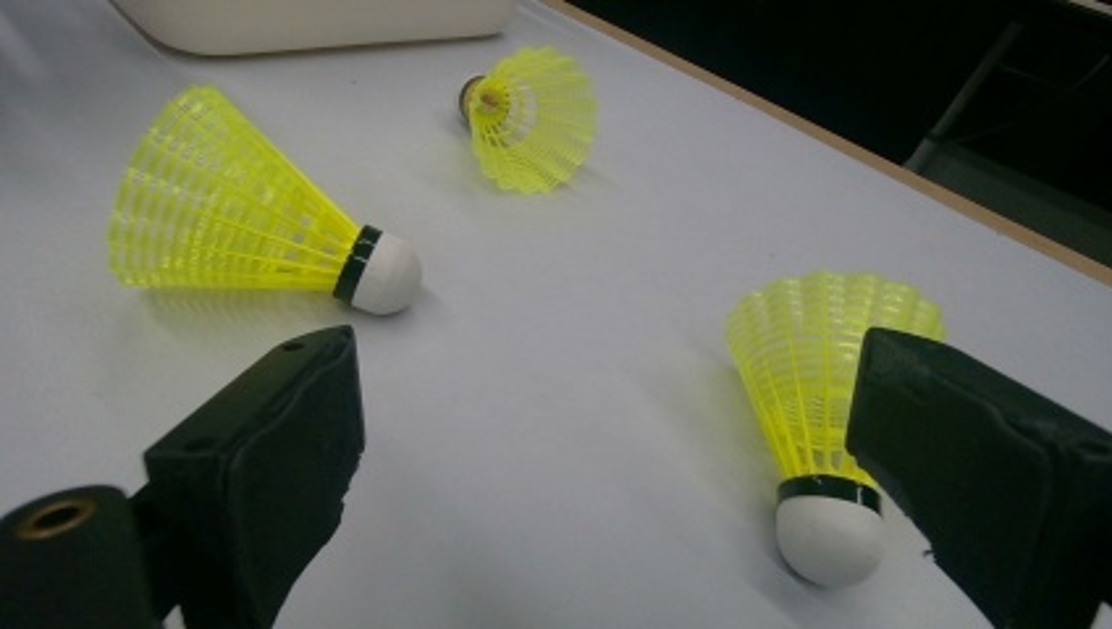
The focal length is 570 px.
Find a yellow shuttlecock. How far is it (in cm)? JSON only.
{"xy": [525, 106], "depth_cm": 28.2}
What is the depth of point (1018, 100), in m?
1.376
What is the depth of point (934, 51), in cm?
135.2
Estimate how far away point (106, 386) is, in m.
0.154
